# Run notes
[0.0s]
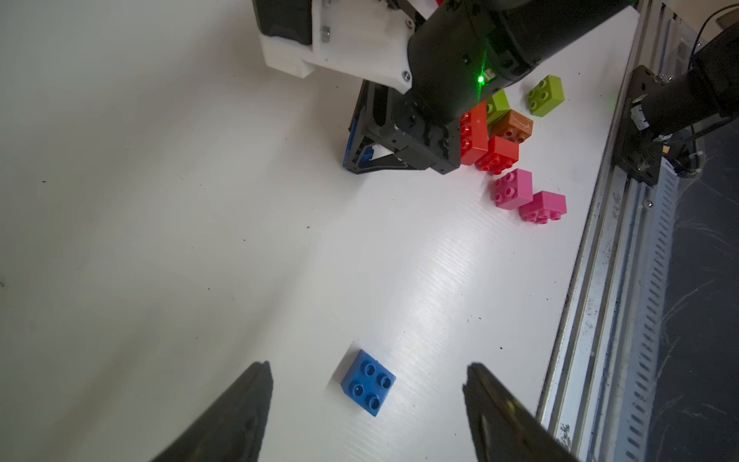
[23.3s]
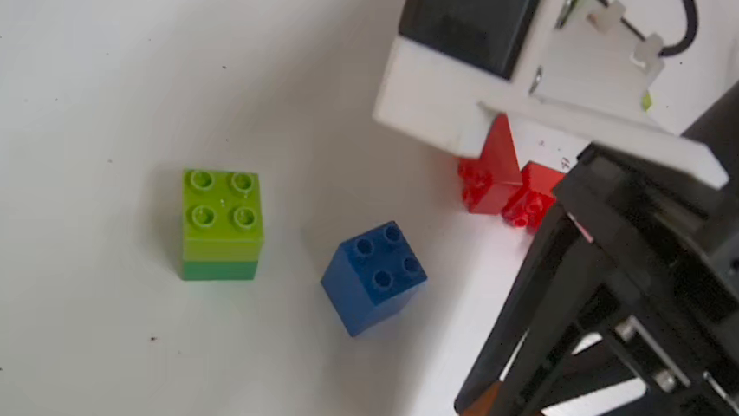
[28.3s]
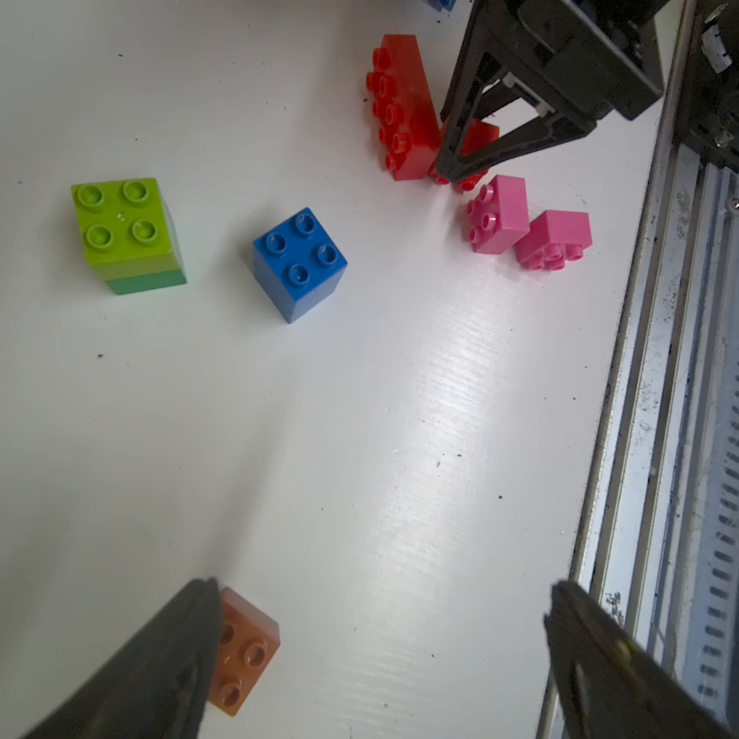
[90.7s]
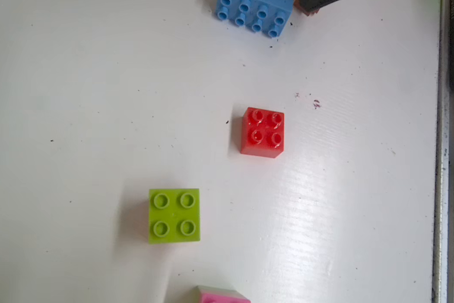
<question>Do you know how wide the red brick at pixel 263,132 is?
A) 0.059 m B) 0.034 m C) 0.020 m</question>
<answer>B</answer>
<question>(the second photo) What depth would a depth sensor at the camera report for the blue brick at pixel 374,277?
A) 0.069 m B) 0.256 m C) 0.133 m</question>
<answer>B</answer>
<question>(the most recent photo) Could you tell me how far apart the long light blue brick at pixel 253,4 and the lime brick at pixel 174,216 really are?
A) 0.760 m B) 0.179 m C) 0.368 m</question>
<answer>B</answer>
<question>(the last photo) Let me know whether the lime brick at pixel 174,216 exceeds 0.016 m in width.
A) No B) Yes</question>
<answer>B</answer>
